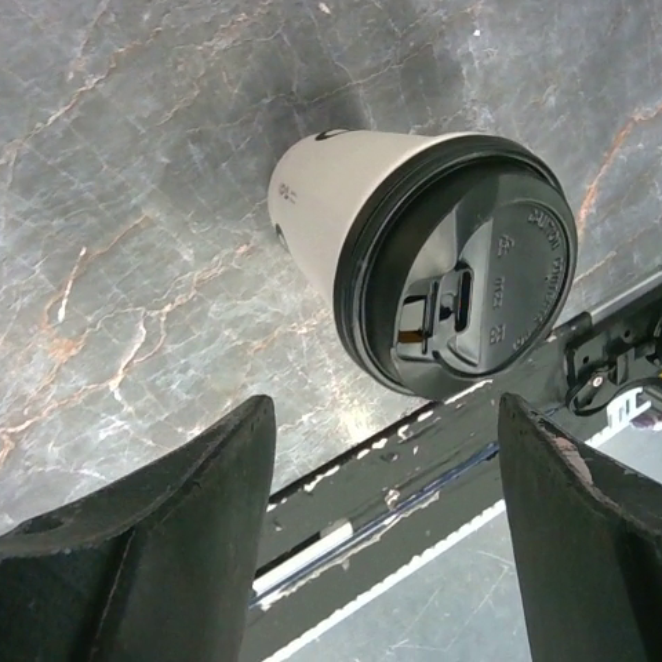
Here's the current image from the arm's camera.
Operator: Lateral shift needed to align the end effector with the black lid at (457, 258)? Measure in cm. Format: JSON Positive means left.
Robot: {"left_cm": -2.1}
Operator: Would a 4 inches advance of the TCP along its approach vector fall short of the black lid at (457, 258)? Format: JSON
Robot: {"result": false}
